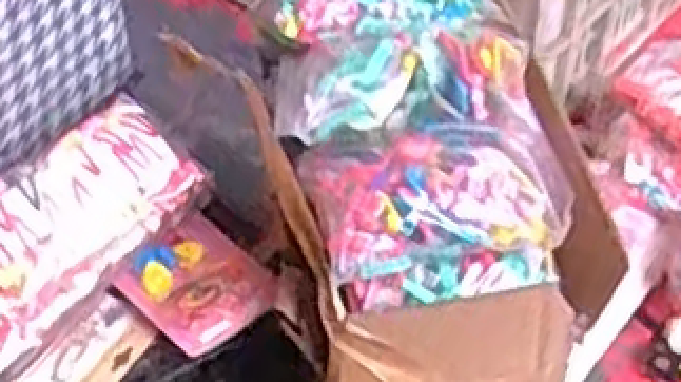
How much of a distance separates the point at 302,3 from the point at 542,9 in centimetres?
34.5

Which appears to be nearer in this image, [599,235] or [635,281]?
[599,235]

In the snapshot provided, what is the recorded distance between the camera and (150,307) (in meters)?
0.75

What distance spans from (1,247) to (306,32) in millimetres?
227

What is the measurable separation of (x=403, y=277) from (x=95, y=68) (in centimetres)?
30.5

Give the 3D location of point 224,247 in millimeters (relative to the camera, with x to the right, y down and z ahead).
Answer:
(-75, 37, 779)

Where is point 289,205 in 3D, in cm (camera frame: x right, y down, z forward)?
(-2.9, 0.8, 68.5)

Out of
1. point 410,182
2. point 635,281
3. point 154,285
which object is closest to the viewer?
point 410,182

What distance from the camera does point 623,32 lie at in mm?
1196

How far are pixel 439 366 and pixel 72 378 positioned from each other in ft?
0.74

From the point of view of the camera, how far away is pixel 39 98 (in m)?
0.82

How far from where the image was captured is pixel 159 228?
0.77 metres

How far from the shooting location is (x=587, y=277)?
699 mm

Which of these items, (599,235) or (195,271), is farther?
(195,271)

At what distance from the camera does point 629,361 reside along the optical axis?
957mm

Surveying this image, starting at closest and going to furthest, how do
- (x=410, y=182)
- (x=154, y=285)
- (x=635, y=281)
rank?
1. (x=410, y=182)
2. (x=154, y=285)
3. (x=635, y=281)

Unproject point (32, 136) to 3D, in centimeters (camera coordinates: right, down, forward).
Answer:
(-21.5, -3.8, 83.2)

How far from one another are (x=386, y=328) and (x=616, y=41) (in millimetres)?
608

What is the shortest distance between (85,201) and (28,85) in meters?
0.11

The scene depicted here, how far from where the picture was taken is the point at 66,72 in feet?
2.73

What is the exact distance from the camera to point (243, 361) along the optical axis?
2.706 ft

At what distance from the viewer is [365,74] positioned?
0.70 m

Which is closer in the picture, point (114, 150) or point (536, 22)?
point (114, 150)
